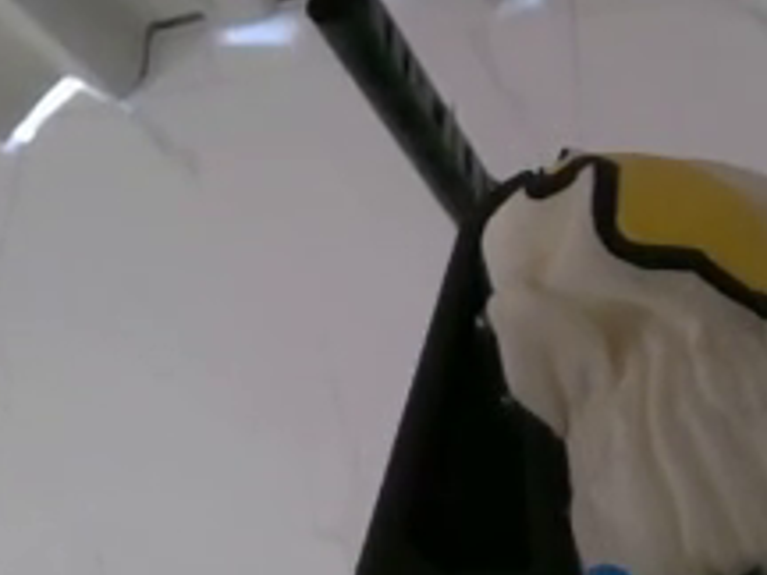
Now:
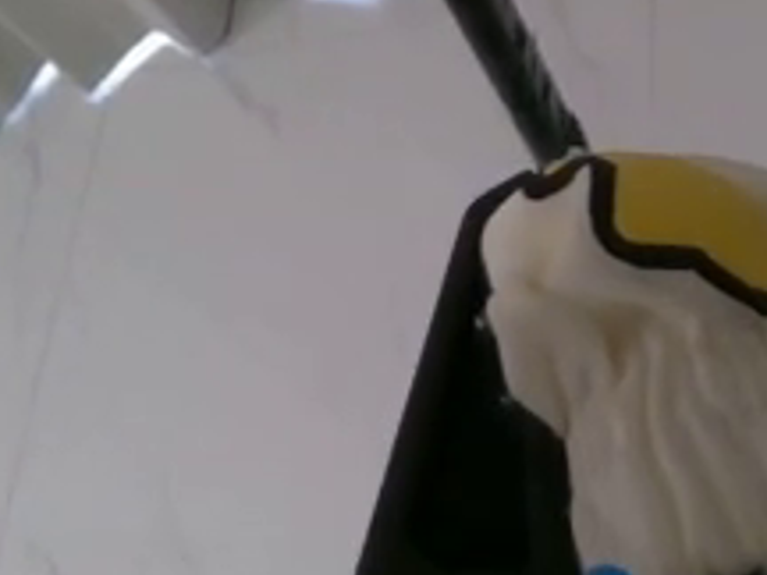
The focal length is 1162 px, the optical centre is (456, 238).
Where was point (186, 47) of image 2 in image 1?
[101, 92]
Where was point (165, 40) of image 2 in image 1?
[79, 85]
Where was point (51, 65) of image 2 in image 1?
out of view
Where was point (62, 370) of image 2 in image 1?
out of view
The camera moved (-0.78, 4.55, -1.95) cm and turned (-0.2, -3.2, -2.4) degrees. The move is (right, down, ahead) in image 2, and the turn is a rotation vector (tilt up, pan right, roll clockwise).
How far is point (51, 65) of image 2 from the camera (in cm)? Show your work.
In image 1: out of view, so can't triangulate
Depth by eye ~ 166.8 cm
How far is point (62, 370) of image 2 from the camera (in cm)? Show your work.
In image 1: out of view, so can't triangulate
Depth by eye ~ 147.1 cm
